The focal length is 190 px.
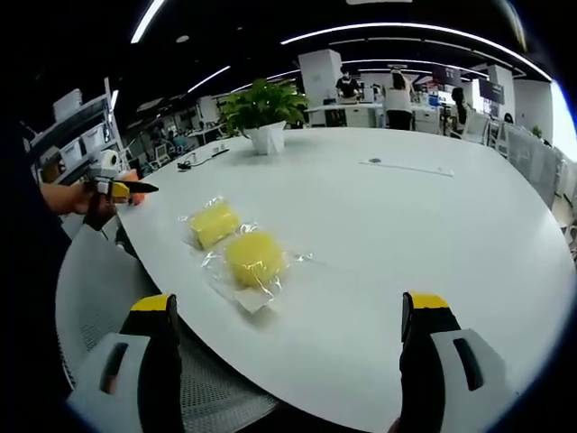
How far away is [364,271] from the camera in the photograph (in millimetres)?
231

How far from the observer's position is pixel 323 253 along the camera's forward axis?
0.275m

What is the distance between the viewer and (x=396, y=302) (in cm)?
18.0

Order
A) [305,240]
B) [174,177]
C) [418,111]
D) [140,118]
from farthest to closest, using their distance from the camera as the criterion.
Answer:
[140,118] → [418,111] → [174,177] → [305,240]

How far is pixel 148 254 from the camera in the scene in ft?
1.139

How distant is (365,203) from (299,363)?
0.306 meters

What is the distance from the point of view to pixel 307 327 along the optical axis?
0.183 meters

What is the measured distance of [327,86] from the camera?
14.950 feet

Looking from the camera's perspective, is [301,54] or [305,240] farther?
[301,54]

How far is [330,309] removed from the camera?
0.196 metres

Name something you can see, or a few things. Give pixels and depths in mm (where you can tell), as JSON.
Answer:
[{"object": "white pot", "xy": [268, 140], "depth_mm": 735}, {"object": "plug", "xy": [186, 165], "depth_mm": 951}, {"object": "grey mesh chair", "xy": [99, 306]}, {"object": "squarish block", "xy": [215, 223], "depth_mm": 331}, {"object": "rounder block", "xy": [254, 258], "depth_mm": 234}]

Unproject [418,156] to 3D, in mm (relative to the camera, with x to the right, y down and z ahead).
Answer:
(439, -193, 519)

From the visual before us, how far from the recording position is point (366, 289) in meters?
0.207

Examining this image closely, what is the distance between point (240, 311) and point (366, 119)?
3234 millimetres

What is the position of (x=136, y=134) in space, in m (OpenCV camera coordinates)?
(-4.570, -2.330, 3.909)

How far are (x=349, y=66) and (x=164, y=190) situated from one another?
6818 mm

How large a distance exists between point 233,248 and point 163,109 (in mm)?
6602

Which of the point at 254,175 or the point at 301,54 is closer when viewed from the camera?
the point at 254,175
